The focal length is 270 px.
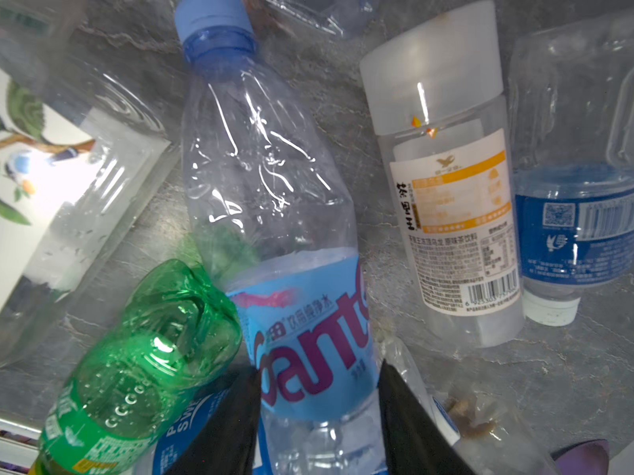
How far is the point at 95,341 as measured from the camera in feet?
0.600

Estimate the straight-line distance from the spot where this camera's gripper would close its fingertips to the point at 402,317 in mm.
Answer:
128

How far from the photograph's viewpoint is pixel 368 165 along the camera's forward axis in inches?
6.47

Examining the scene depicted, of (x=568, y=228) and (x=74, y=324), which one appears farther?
(x=74, y=324)

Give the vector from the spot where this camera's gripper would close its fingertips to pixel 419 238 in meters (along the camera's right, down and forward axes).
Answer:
(0.053, -0.047, 0.041)

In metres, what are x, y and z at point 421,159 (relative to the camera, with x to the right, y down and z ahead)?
(0.046, -0.032, 0.117)

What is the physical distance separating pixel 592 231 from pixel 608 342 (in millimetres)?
196

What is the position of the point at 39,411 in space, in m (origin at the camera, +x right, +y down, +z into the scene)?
(-0.198, 0.116, 0.197)

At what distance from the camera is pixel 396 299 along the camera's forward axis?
0.655ft

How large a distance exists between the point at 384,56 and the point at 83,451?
0.710 ft

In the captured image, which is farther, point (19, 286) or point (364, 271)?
point (364, 271)

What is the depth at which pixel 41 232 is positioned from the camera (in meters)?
0.099

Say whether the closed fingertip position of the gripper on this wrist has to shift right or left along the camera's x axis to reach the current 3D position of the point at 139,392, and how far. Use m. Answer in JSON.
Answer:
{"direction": "left", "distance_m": 0.086}

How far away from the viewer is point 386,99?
11.7cm

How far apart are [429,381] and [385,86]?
0.223 m

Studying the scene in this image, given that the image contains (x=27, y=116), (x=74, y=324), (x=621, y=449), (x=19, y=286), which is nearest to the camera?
(x=27, y=116)

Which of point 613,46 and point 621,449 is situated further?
point 621,449

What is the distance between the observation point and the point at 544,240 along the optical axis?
0.463ft

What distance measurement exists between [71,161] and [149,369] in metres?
0.094

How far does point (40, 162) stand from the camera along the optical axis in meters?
0.090

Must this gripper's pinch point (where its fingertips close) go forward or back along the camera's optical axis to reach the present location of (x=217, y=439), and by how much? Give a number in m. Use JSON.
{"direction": "back", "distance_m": 0.031}

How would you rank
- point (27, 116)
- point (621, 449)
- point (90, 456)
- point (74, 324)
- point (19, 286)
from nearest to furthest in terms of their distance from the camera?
point (27, 116), point (19, 286), point (90, 456), point (74, 324), point (621, 449)

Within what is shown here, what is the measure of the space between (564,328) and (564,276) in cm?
13.1

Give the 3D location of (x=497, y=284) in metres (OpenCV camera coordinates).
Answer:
(0.090, 0.021, 0.133)

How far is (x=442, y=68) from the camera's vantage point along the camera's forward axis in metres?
0.104

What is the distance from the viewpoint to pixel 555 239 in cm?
13.7

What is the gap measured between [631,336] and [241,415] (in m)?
0.354
